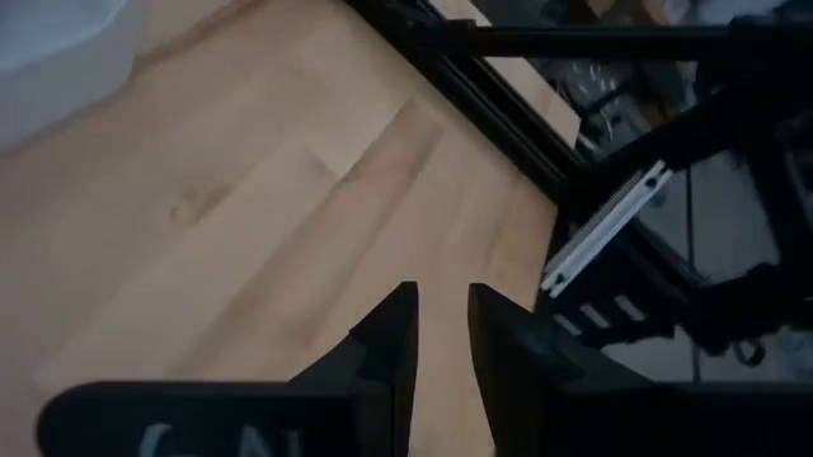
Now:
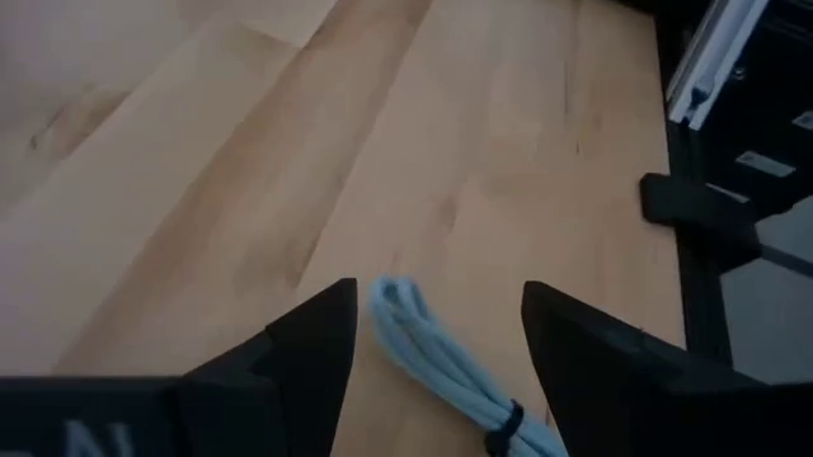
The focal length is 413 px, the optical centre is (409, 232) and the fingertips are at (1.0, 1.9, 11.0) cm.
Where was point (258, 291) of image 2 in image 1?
[286, 346]
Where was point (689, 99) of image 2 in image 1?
[556, 278]
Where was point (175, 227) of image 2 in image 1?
[248, 293]
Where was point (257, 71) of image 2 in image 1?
[310, 191]
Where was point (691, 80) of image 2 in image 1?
[560, 267]
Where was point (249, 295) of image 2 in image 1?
[282, 346]
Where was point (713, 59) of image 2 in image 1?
[576, 259]
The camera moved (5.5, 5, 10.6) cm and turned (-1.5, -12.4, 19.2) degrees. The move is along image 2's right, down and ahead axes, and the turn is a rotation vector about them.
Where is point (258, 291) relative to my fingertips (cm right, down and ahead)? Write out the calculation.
Same point in image 1: (286, 346)
Lens distortion: small
With the camera's turn undone = (286, 346) rotated by (1.5, 12.4, -19.2) degrees = (418, 350)
Shift in x = 418 - 258 = 160 px
Pixels from centre = 418 - 409 = 9 px
Depth = (focal length * move right - pixels from centre * move ahead) / shift = (413 * 5.5 - 9 * 10.6) / 160 = (2271.5 - 95.4) / 160 = 2176.1 / 160 = 13.6 cm
Right of the camera = (x - centre x) * depth / focal length = (258 - 409) * 13.6 / 413 = -5.0 cm
Down from the camera = (y - centre y) * depth / focal length = (291 - 232) * 13.6 / 413 = 1.9 cm
Offset = (right, down, depth) - fingertips = (-5.0, 1.9, 13.6) - (1.0, 1.9, 11.0) = (-6.0, 0.0, 2.6) cm
Between the fingers? no
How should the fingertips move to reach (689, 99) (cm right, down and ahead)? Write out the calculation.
Same point in image 1: (556, 278)
Lens distortion: small
With the camera's turn undone = (556, 278) rotated by (1.5, 12.4, -19.2) degrees = (671, 199)
Shift in y = 199 - 99 = 100 px
Pixels from centre = 199 - 232 = -33 px
Depth = (focal length * move down - pixels from centre * move ahead) / shift = (413 * 5 - (-33) * 10.6) / 100 = (2065 - (-349.8)) / 100 = 2414.8 / 100 = 24.1 cm
Right of the camera: about 16.5 cm
Down from the camera: about -7.9 cm
Offset = (right, down, depth) - fingertips = (16.5, -7.9, 24.1) - (1.0, 1.9, 11.0) = (15.5, -9.8, 13.1) cm
Between the fingers? no
